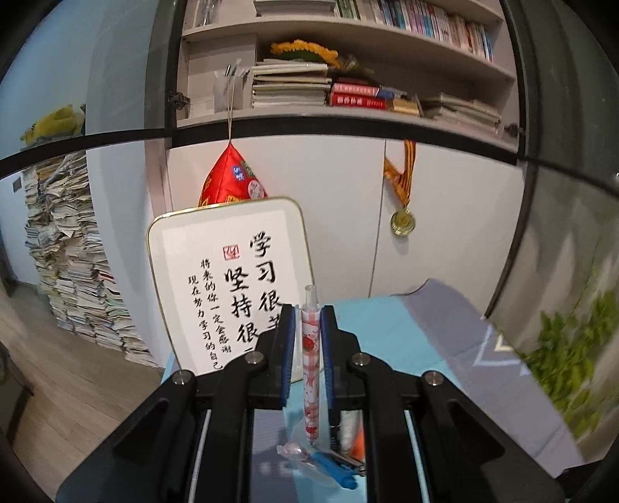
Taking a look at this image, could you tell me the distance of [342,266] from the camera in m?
0.614

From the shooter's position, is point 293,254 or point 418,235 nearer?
point 293,254

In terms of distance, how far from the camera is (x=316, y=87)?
0.462m

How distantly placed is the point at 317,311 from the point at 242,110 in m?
0.513

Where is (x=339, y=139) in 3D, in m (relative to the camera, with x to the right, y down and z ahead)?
(0.062, -0.247, 0.477)

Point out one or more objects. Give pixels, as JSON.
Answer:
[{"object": "patterned pen", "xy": [310, 371]}]

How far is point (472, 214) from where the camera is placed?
564 millimetres

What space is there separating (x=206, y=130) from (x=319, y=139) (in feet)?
0.870

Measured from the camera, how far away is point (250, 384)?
0.070 meters

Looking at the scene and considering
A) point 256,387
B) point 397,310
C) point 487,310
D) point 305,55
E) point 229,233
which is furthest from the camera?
point 487,310

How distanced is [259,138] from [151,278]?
1.491 ft

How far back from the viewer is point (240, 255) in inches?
10.47

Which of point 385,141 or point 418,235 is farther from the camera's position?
point 418,235

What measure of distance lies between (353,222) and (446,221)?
0.269m

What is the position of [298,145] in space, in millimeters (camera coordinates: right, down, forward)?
(-27, -232, 476)

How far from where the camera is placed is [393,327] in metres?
0.383

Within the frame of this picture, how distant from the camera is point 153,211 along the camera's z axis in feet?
1.508

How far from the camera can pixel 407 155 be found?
0.489m
